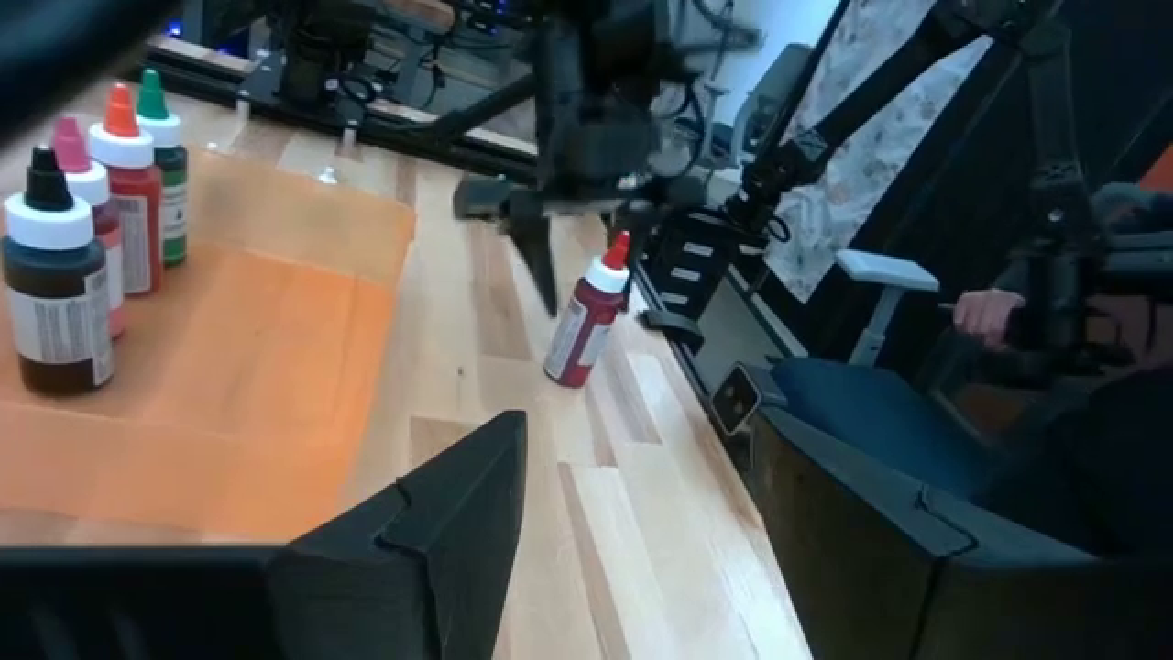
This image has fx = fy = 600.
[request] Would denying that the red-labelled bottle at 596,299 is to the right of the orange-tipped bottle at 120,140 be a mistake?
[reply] yes
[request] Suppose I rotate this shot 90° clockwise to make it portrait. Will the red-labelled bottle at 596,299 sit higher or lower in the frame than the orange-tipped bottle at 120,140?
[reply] lower
